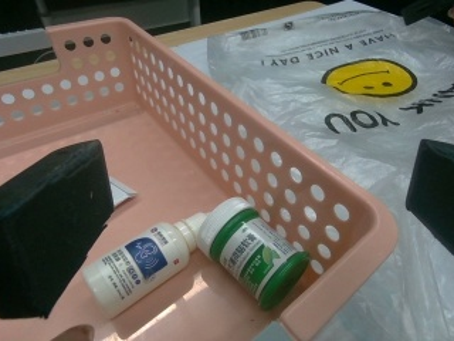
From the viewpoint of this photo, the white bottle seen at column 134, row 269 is 16 cm away.
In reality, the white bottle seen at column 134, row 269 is 3 cm wide.
